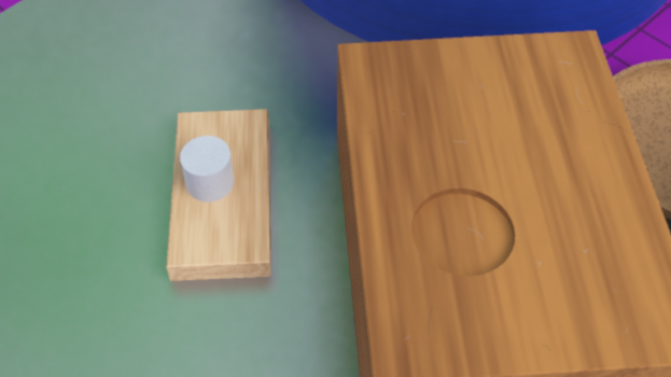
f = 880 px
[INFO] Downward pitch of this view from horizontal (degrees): 55 deg
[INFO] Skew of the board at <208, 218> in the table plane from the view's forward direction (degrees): 3 deg
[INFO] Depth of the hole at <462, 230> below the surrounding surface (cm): 0.3 centimetres
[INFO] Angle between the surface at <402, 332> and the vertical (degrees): 90 deg
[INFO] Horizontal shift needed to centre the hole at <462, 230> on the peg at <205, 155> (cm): 9.9 centimetres
